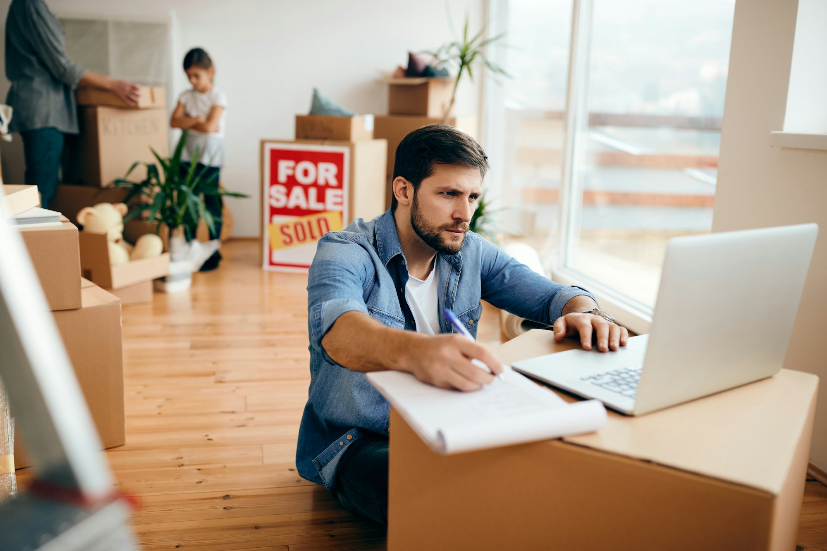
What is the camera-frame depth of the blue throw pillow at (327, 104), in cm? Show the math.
Opposite edges: (313, 88), (354, 115)
Physical size across the line of sight ≈ 29.2 cm
Size in the image = √((354 - 313)² + (115 - 88)²) = 49 px
Focal length ≈ 670 px
Distance from the camera = focal length × physical size / size in the image = 670 × 29.2 / 49 = 399.3 cm
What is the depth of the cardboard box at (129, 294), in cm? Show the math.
Opposite edges: (105, 289), (151, 280)
Physical size across the line of sight ≈ 22.8 cm
Size in the image = √((151 - 105)² + (289 - 280)²) = 47 px
Distance from the camera = focal length × physical size / size in the image = 670 × 22.8 / 47 = 325.0 cm
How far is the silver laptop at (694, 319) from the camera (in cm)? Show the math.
Opposite edges: (513, 365), (806, 277)
Physical size across the line of sight ≈ 37.4 cm
Size in the image = √((806 - 513)² + (365 - 277)²) = 306 px
Distance from the camera = focal length × physical size / size in the image = 670 × 37.4 / 306 = 81.9 cm
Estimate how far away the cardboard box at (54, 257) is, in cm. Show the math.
Opposite edges: (48, 225), (72, 309)
Physical size across the line of sight ≈ 21.2 cm
Size in the image = √((72 - 48)² + (309 - 225)²) = 87 px
Distance from the camera = focal length × physical size / size in the image = 670 × 21.2 / 87 = 163.3 cm
